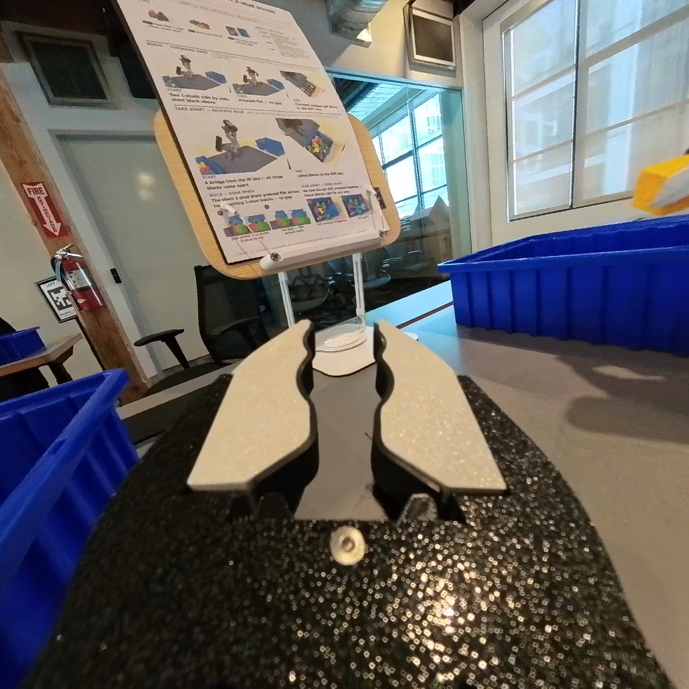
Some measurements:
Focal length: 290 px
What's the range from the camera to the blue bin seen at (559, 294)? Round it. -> About 33 centimetres.
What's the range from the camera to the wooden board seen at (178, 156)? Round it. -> About 36 centimetres.
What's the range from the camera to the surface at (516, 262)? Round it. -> About 35 centimetres.
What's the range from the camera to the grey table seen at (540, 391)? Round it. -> About 26 centimetres.
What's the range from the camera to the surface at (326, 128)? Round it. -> About 47 centimetres.
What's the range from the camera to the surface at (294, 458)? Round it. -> About 7 centimetres.
